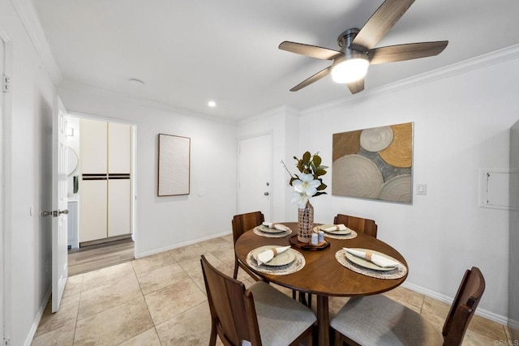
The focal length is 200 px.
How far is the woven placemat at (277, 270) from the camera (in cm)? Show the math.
Edge pixels: (248, 264), (305, 261)
Physical size ≈ 33.4 cm
Size in the image = sqrt((305 - 248)^2 + (264 - 261)^2) = 57 px
Depth = focal length * physical size / size in the image = 200 * 33.4 / 57 = 117.2 cm
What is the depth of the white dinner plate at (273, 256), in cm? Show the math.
Edge pixels: (251, 256), (295, 256)
Physical size ≈ 27.5 cm
Size in the image = 295 - 251 = 44 px
Depth = focal length * physical size / size in the image = 200 * 27.5 / 44 = 125.0 cm
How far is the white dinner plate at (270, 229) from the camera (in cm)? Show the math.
Edge pixels: (258, 226), (284, 231)
Physical size ≈ 25.1 cm
Size in the image = sqrt((284 - 258)^2 + (231 - 226)^2) = 26 px
Depth = focal length * physical size / size in the image = 200 * 25.1 / 26 = 193.1 cm
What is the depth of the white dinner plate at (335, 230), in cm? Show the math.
Edge pixels: (319, 229), (350, 229)
Physical size ≈ 26.8 cm
Size in the image = 350 - 319 = 31 px
Depth = focal length * physical size / size in the image = 200 * 26.8 / 31 = 172.9 cm
